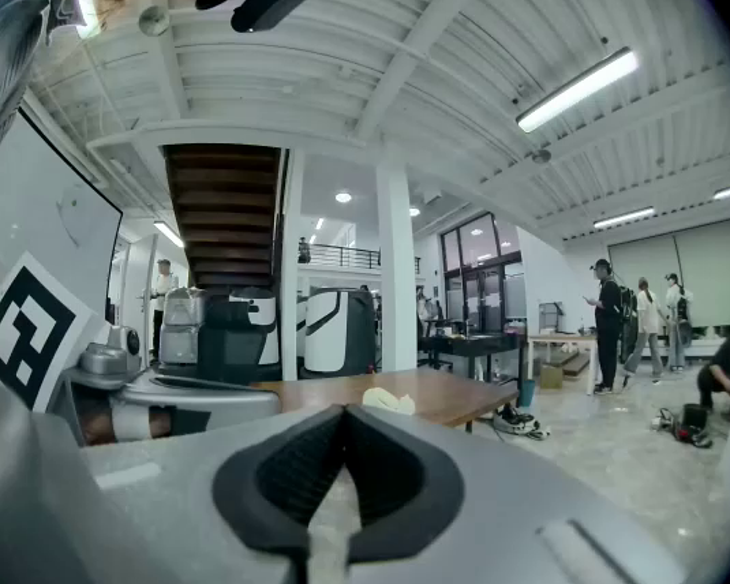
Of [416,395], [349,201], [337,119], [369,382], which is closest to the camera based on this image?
[416,395]

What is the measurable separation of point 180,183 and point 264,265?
155.1 centimetres

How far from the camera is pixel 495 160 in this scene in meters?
2.08

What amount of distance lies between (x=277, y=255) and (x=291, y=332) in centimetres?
151.4

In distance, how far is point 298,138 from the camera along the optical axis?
1.57 metres

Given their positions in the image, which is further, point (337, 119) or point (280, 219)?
point (280, 219)

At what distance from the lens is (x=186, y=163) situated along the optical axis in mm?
1511

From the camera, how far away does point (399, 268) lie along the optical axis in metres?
1.69

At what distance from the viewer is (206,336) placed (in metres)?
1.05

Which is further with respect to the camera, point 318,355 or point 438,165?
point 438,165

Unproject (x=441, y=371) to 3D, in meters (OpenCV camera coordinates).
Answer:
(0.434, 0.442, 1.081)

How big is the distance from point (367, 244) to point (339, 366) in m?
6.89

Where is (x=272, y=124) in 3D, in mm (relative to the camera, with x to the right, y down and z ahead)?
(-756, -1449, 1386)

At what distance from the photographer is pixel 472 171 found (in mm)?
2345

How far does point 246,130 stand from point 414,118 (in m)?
1.55

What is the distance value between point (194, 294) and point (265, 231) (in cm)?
119.3

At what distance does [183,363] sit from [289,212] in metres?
2.00

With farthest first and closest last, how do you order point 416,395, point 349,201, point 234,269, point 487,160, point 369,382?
point 349,201 > point 234,269 > point 487,160 > point 369,382 > point 416,395

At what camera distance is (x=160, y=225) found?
7.482 feet

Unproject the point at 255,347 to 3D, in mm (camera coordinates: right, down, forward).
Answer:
(-621, 315, 1050)

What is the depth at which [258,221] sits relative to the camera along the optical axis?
2.28 metres

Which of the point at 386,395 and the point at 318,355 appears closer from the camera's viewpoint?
the point at 386,395

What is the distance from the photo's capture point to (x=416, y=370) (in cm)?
112.5
